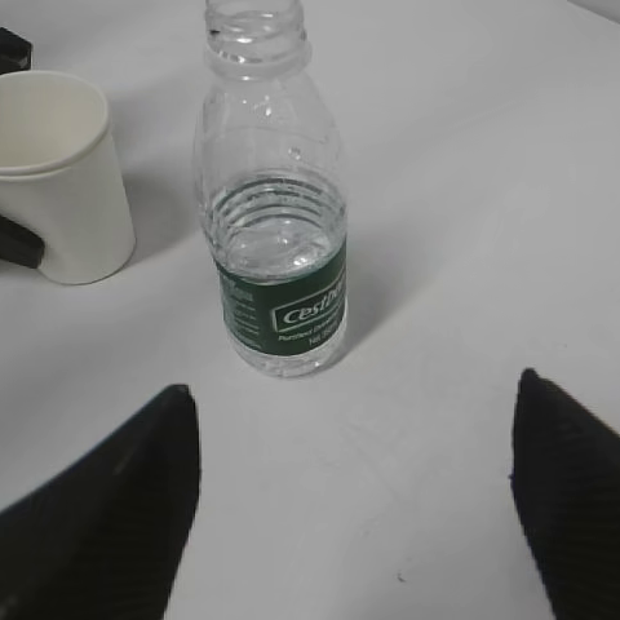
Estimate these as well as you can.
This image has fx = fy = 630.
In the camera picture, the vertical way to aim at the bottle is up.
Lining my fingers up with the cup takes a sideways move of 0.15 m to the left.
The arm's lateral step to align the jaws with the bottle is 0.03 m to the left.
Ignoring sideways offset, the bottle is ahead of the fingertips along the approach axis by 0.12 m.
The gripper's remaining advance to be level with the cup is 0.22 m.
